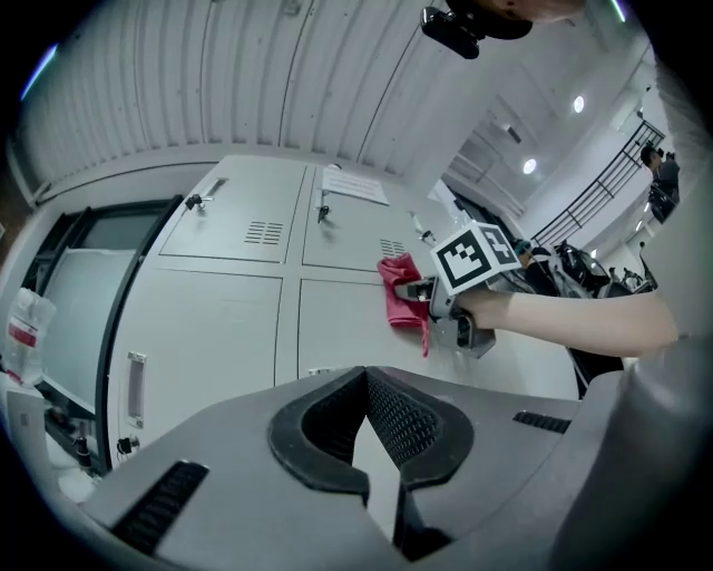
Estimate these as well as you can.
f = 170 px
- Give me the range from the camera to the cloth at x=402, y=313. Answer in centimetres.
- 28.9 centimetres.
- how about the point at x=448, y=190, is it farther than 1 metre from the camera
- Yes.
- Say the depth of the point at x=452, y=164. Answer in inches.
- 126.3 inches.
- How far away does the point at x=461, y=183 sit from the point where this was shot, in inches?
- 133.9 inches.
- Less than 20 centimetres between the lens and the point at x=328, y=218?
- No.
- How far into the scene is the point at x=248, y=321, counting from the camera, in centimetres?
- 21.7 centimetres.
